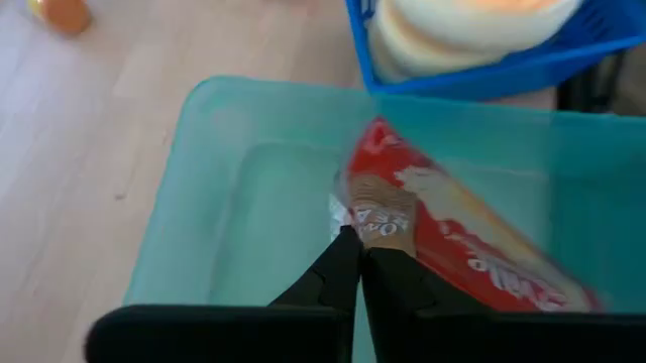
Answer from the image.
**Question:** Tell me the distance from the camera to the teal tray near (232, 202). (in millimetres)
**Answer:** 228 millimetres

**Question:** What depth does the camera see pixel (13, 99) at in millimetres?
**Answer:** 263 millimetres

**Question:** In terms of depth, which comes first from the camera: pixel (169, 233) or pixel (91, 104)?
**Answer:** pixel (169, 233)

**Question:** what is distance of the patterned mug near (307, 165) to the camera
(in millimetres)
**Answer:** not visible

